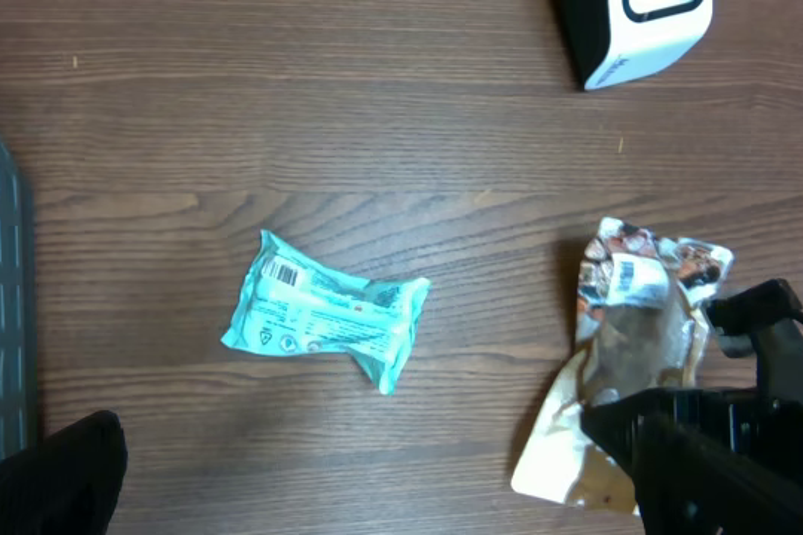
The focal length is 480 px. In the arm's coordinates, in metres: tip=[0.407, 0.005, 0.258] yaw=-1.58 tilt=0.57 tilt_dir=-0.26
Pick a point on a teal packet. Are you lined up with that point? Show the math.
Teal packet: pixel (313, 309)
Spot straight below the gripper: (314, 351)
Gap right in the image ≈ -0.002 m
Gap up in the image ≈ 0.028 m
Image right, in the arm's axes = (cos(yaw), sin(yaw)) = (cos(-1.58), sin(-1.58)) = (-0.009, -1.000)
Image up, in the arm's axes = (-sin(yaw), cos(yaw)) = (1.000, -0.009)
Move = gap right × image right + gap up × image up = -0.002 × (-0.009, -1.000) + 0.028 × (1.000, -0.009) = (0.028, 0.002) m
Target = tip + move = (0.407, 0.005) + (0.028, 0.002) = (0.435, 0.007) m
Distance to move = √(0.028² + 0.002²) = 0.028 m
Lined up (within 0.02 m)? 0.028 ≥ 0.02, so no
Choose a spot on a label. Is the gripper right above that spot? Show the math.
Label: pixel (640, 284)
Spot straight below the gripper: (314, 351)
Gap right in the image ≈ 0.239 m
Gap up in the image ≈ 0.050 m
Image right, in the arm's axes = (cos(yaw), sin(yaw)) = (cos(-1.58), sin(-1.58)) = (-0.009, -1.000)
Image up, in the arm's axes = (-sin(yaw), cos(yaw)) = (1.000, -0.009)
Move = gap right × image right + gap up × image up = 0.239 × (-0.009, -1.000) + 0.050 × (1.000, -0.009) = (0.048, -0.239) m
Target = tip + move = (0.407, 0.005) + (0.048, -0.239) = (0.455, -0.234) m
Distance to move = √(0.048² + (-0.239)²) = 0.244 m
Lined up (within 0.02 m)? 0.244 ≥ 0.02, so no
